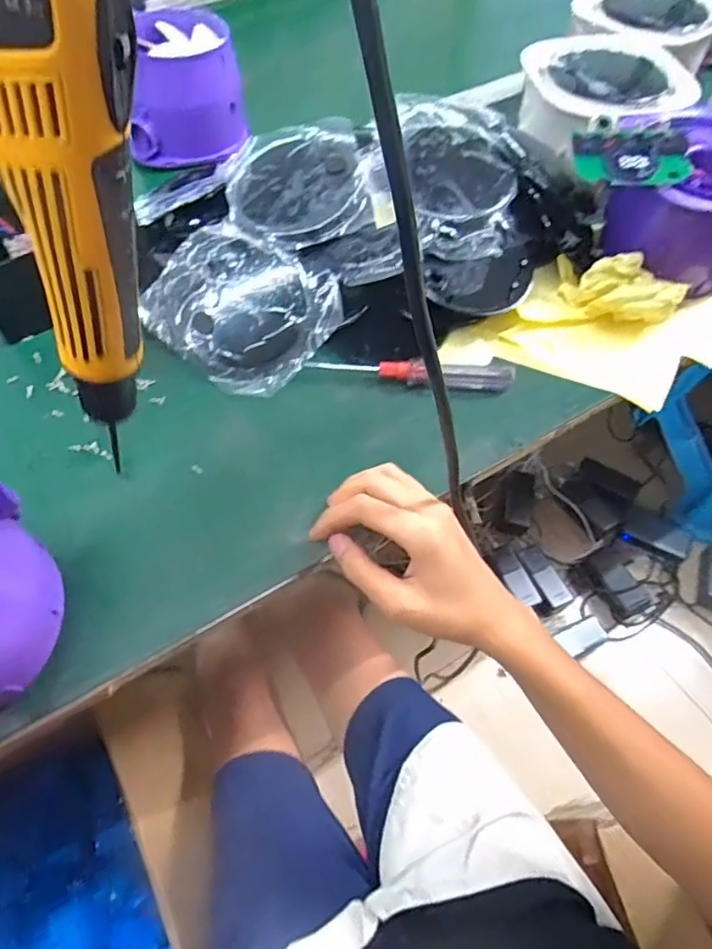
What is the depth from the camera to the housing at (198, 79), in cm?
61.7
